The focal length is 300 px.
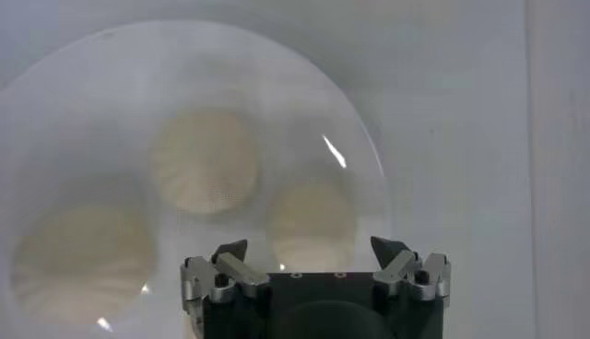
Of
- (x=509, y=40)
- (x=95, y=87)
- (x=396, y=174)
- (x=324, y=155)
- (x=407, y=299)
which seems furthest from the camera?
(x=509, y=40)

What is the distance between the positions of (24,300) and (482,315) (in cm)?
42.1

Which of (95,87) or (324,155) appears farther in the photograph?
(324,155)

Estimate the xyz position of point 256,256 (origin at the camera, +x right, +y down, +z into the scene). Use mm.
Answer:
(-34, 69, 256)

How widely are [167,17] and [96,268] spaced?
19.9 centimetres

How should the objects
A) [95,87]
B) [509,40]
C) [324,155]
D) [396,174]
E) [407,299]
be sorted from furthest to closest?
[509,40] → [396,174] → [324,155] → [95,87] → [407,299]

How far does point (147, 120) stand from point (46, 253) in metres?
0.12

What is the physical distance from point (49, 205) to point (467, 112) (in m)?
0.39

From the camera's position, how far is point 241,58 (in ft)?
0.79

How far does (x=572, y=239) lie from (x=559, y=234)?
0.01m

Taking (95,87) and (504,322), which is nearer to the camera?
(95,87)

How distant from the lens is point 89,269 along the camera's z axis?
0.22 metres

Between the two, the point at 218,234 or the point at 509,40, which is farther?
the point at 509,40

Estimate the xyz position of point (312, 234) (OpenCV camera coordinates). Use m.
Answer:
(0.013, 0.053, 0.271)

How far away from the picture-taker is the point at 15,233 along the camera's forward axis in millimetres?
206

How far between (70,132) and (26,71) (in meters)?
0.05

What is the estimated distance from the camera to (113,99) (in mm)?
222

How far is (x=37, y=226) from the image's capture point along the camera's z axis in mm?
210

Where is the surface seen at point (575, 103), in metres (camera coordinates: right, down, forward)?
(0.334, -0.086, 0.361)

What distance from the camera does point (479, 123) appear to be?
33.3 cm

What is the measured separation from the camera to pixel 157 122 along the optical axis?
0.23 m

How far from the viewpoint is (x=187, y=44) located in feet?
0.77

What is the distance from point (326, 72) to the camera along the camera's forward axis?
280mm
